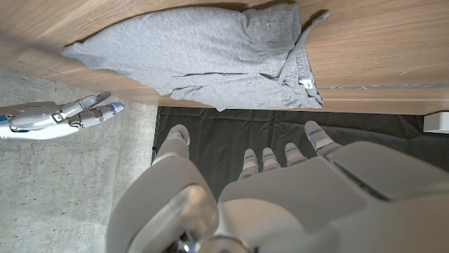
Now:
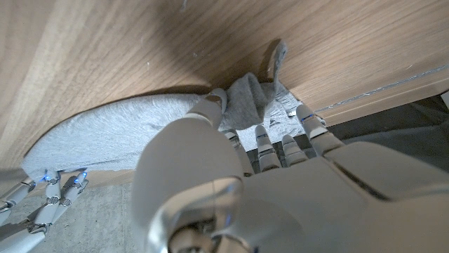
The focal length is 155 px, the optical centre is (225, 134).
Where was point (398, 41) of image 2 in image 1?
[398, 44]
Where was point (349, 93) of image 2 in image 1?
[351, 79]
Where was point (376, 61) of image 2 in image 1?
[378, 56]
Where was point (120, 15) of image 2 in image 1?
out of view
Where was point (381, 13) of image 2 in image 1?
[390, 15]
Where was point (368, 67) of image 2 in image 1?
[372, 60]
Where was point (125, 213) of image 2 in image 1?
[124, 126]
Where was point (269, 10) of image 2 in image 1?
out of view
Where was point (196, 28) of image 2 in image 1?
out of view
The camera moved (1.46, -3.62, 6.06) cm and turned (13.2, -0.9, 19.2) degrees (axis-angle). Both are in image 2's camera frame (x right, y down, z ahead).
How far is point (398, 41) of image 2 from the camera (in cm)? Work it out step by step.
Match in image 1: (398, 44)
Lens distortion: small, but non-square pixels can throw off triangulation
Estimated depth ≈ 13.0 cm
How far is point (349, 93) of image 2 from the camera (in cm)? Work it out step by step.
Match in image 1: (351, 79)
Lens distortion: small, but non-square pixels can throw off triangulation
Estimated depth ≈ 21.3 cm
